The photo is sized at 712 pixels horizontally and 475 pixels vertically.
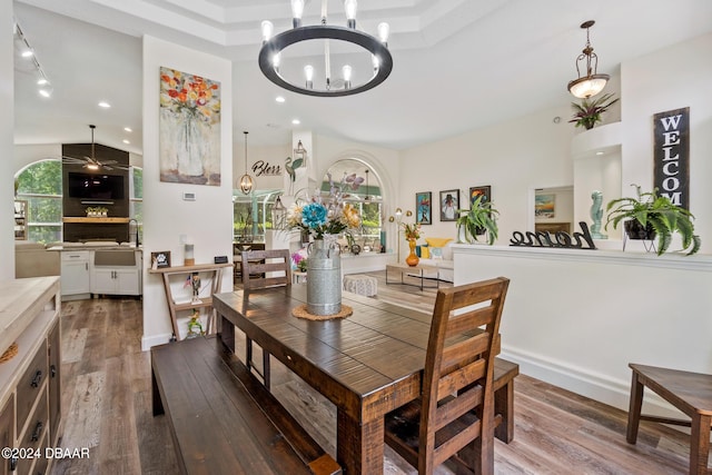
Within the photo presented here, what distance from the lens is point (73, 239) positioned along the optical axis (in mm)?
6895

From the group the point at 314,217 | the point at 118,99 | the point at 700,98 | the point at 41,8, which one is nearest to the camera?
the point at 314,217

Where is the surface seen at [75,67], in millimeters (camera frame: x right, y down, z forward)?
(-3615, -2190, 3795)

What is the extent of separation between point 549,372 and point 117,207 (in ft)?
29.9

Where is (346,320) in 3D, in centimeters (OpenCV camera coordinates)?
(-5, 45, 159)

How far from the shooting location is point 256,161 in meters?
7.86

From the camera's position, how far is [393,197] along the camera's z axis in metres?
8.77

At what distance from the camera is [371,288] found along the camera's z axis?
4.92 metres

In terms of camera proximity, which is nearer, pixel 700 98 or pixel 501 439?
pixel 501 439

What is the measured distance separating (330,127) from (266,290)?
16.9 feet

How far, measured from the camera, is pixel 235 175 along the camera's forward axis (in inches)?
305

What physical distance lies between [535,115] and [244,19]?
218 inches

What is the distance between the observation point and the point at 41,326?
4.61 feet

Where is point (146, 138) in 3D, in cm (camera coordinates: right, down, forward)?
(-219, -103, 307)

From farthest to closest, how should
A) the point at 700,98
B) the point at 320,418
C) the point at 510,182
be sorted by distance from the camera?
the point at 510,182 → the point at 700,98 → the point at 320,418

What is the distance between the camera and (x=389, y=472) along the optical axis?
1.56 metres

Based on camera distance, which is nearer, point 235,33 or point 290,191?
point 235,33

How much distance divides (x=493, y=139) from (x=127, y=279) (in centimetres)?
784

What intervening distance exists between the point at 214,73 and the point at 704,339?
4.85m

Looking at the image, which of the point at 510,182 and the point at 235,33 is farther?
the point at 510,182

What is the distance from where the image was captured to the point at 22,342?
48.2 inches

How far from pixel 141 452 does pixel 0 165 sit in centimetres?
196

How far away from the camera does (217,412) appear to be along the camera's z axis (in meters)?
1.29
